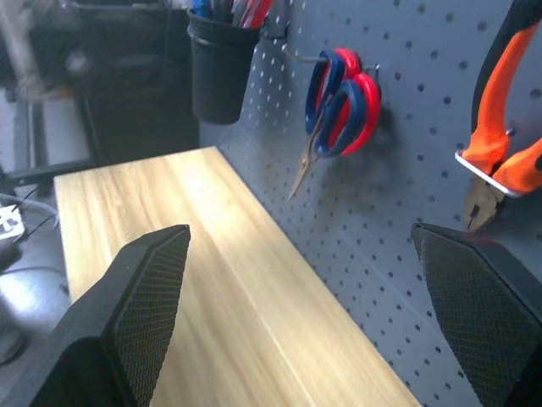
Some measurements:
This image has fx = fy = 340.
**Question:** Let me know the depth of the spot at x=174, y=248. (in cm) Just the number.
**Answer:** 9

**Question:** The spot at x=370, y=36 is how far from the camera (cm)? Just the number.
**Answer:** 27

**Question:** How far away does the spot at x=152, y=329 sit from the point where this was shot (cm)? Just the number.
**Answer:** 7

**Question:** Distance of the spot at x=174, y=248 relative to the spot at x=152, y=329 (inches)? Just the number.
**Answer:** 1

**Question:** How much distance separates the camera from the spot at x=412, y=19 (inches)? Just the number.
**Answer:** 9

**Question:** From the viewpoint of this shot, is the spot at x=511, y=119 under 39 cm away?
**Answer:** Yes.

